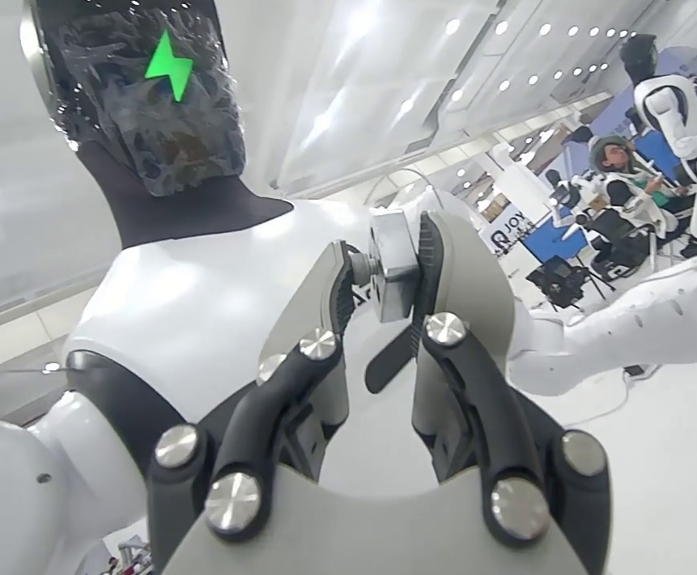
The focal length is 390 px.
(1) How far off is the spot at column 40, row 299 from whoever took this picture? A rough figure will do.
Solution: 3.9 meters
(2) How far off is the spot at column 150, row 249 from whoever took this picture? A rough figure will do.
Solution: 0.3 meters
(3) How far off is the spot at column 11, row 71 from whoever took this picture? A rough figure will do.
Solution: 2.5 meters
